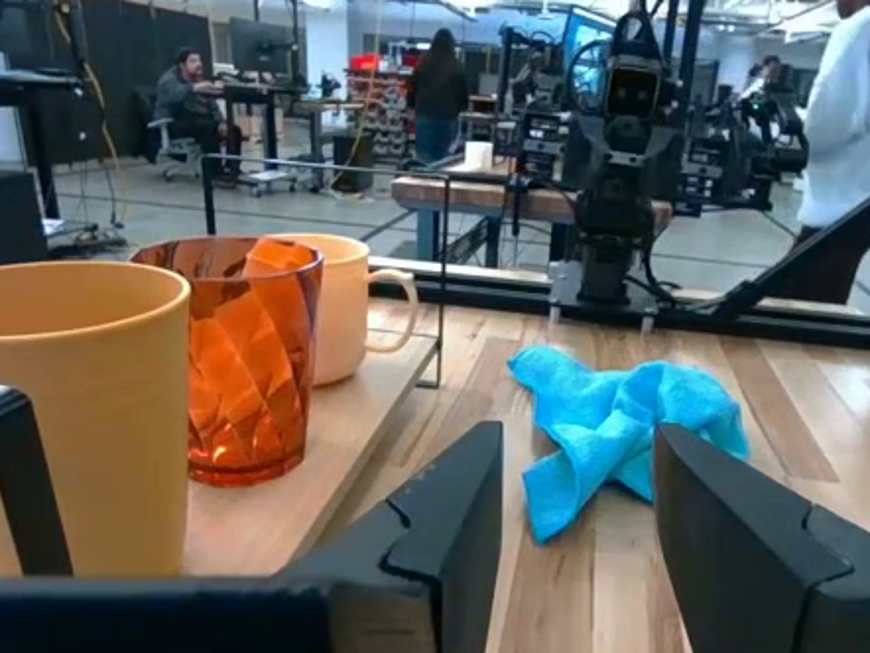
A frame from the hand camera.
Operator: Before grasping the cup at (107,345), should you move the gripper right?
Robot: no
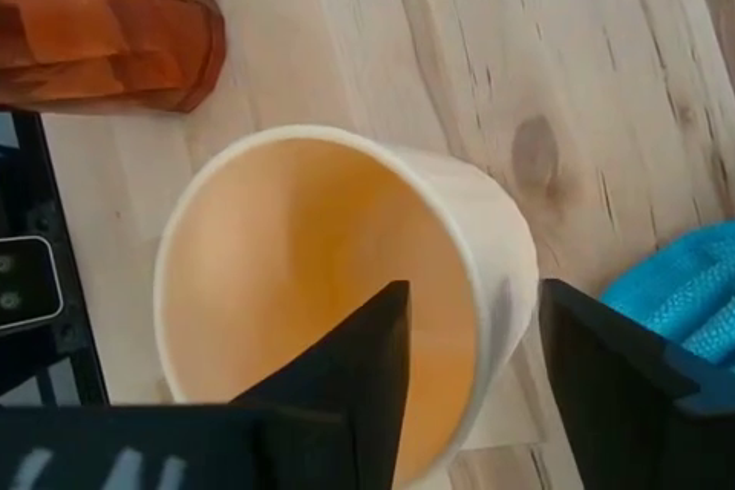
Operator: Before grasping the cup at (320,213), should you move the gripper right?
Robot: no
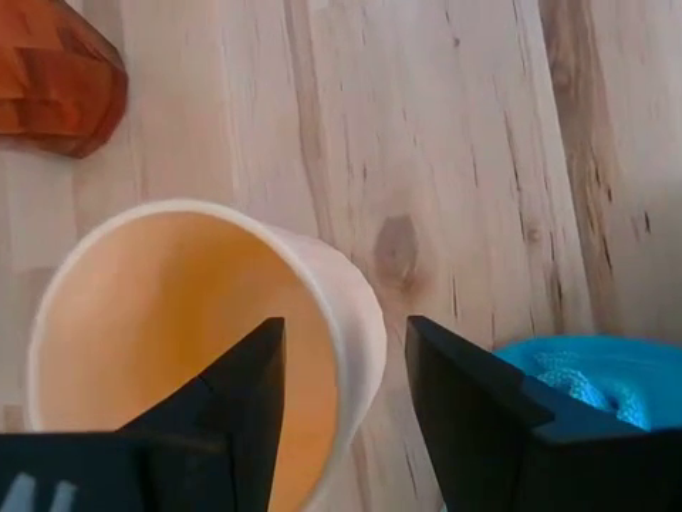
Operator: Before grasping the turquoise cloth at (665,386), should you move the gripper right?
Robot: yes
